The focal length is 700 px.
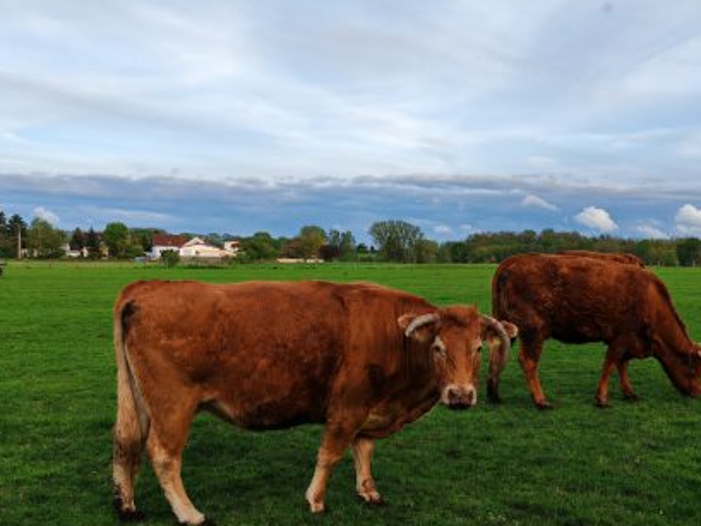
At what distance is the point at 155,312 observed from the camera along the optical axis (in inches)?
252

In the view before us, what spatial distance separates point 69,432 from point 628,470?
7506mm

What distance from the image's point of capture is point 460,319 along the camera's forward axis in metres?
6.17

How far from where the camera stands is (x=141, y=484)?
757 centimetres

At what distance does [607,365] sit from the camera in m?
11.0

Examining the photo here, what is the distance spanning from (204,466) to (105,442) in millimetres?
1987

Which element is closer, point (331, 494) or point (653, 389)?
point (331, 494)

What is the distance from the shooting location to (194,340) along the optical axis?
6.38 meters

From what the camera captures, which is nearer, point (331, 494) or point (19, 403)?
point (331, 494)

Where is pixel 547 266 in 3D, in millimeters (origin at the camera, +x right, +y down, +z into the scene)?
(3270, 61, 11285)

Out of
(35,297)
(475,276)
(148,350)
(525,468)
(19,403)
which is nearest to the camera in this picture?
(148,350)

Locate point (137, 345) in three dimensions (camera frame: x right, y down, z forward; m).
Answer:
(-1.87, 0.75, 6.37)

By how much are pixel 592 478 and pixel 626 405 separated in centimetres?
404

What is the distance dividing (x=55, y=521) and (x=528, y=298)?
7548mm

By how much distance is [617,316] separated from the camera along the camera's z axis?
35.6ft

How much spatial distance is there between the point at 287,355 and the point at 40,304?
27.5 metres

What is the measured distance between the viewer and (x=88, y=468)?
833cm

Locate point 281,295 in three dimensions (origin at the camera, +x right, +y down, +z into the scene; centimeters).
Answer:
(-64, 33, 679)

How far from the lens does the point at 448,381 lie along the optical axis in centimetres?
601

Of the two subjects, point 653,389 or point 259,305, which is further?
point 653,389

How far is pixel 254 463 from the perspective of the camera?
827cm

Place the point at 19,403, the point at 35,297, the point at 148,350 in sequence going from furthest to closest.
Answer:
the point at 35,297 > the point at 19,403 > the point at 148,350

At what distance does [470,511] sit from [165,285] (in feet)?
11.9
